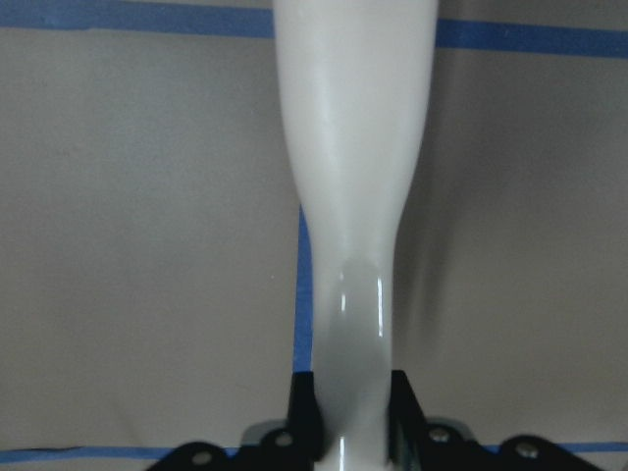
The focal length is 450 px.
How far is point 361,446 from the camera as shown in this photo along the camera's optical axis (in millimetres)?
132

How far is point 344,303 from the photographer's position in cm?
12.9

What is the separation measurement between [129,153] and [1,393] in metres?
0.16

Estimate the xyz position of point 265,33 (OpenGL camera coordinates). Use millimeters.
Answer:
(-20, 74, -169)

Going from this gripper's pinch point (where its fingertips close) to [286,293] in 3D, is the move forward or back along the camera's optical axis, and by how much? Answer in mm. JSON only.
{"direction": "forward", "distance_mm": 65}

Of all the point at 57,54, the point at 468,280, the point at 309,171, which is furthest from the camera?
the point at 468,280

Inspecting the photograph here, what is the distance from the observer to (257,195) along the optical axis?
7.85 inches

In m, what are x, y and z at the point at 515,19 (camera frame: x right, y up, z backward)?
(0.074, 0.081, -0.172)

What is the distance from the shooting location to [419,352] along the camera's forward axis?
24.9 centimetres

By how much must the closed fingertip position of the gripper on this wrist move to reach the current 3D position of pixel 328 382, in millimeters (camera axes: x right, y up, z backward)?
(-8, 16, 27)

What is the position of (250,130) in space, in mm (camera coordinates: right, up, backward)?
(-28, 41, -186)

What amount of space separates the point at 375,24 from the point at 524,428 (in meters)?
0.27

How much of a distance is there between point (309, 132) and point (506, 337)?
18.3cm

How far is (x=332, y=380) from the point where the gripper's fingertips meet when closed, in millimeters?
33

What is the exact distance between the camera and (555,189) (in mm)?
207

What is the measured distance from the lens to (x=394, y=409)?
5.25 inches

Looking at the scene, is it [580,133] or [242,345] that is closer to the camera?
[580,133]

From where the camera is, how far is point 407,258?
22.0 centimetres

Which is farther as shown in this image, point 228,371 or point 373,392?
point 228,371

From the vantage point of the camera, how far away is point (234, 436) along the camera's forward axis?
271 millimetres

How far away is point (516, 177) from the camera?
20.3 centimetres

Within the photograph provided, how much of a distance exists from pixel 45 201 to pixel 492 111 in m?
0.19

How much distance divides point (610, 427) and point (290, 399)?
0.26 metres

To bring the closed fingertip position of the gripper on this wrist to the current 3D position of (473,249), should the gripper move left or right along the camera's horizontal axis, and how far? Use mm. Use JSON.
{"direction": "right", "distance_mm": 64}

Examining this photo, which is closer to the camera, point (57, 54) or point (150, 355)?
point (57, 54)

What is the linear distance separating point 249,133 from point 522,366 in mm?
200

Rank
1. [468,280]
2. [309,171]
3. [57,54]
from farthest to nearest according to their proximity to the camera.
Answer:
1. [468,280]
2. [57,54]
3. [309,171]
